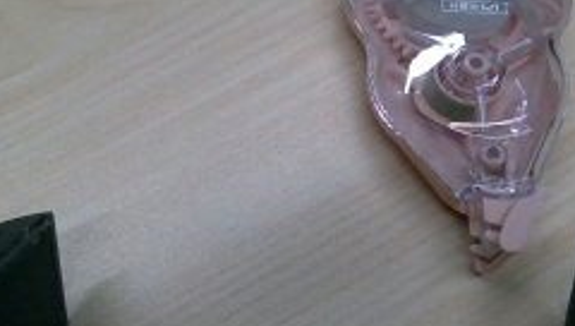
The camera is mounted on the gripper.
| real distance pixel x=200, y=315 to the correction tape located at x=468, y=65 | 2.9 inches |
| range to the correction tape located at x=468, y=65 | 4.3 inches |
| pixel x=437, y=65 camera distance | 4.4 inches |
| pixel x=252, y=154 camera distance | 4.5 inches |
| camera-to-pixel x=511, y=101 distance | 4.3 inches |
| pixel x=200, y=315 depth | 3.8 inches |
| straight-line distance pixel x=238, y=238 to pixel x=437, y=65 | 2.2 inches |
